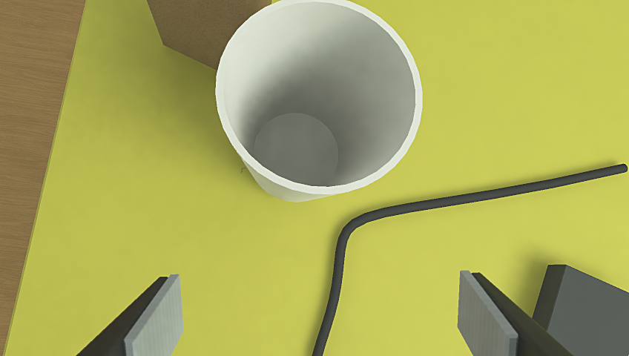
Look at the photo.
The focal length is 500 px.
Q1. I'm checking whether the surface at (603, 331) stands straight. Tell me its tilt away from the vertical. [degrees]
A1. 90 degrees.

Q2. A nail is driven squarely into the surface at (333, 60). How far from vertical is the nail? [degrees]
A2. 83 degrees.

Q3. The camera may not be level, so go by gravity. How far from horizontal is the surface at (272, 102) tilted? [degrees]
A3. 83 degrees.

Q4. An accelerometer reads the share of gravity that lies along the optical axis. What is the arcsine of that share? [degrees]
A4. 77 degrees.

